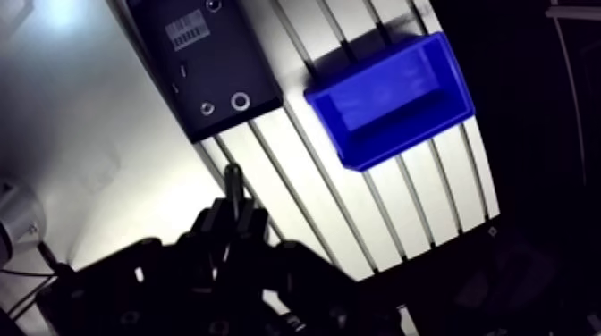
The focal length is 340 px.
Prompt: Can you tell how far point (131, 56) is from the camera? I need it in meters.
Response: approx. 0.384 m

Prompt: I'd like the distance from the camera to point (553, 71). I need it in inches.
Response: approx. 49.3 in

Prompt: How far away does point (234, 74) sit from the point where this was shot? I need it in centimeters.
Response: approx. 40.1 cm

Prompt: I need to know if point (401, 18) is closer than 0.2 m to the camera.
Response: no

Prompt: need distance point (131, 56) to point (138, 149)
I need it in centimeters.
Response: approx. 12.9 cm

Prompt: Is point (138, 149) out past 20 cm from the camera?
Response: yes

